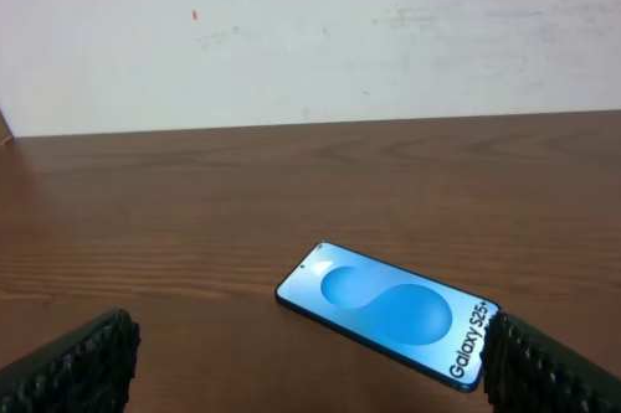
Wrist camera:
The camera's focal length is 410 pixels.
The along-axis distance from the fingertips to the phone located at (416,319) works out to 146 mm.
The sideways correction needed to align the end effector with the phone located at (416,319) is 74 mm to the right.
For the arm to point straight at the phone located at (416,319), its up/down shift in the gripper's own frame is 135 mm down.
